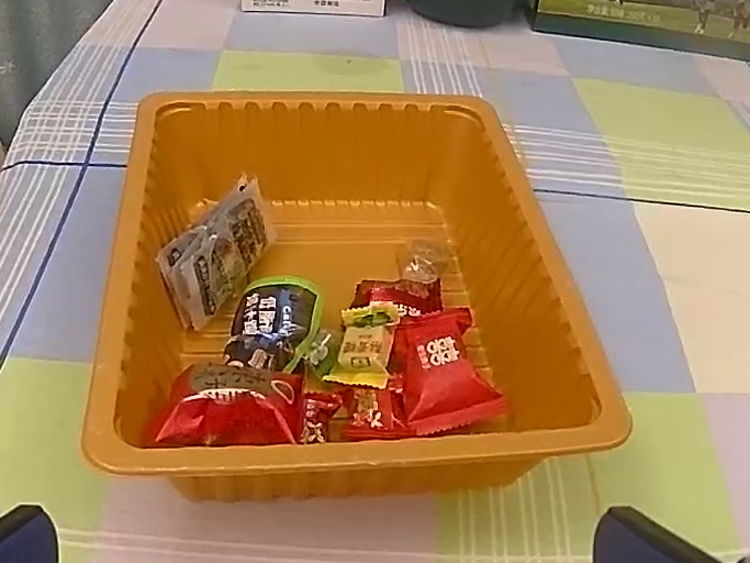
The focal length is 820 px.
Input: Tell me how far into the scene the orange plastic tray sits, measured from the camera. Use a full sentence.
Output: The orange plastic tray is at a depth of 20.0 inches.
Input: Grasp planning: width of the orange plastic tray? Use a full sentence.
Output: The breadth of the orange plastic tray is about 8.5 inches.
